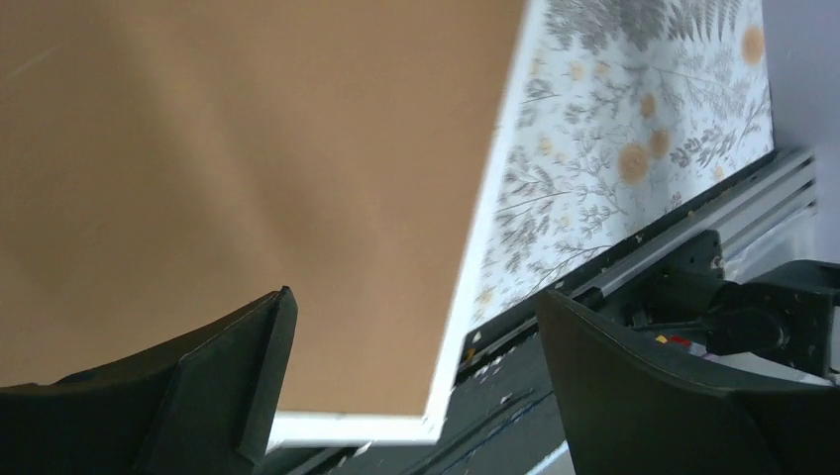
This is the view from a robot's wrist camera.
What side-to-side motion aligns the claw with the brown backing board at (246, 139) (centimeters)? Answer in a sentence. The lateral offset of the brown backing board at (246, 139) from the gripper fingertips is 9.0 cm left.
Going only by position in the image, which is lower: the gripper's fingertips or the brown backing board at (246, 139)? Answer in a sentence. In the image, the gripper's fingertips appear lower than the brown backing board at (246, 139).
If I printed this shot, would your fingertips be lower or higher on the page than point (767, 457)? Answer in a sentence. The fingertips are higher in the shot.
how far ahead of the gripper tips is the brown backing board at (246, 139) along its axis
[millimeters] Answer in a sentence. The remaining forward travel before the fingers are even with the brown backing board at (246, 139) is 101 mm.
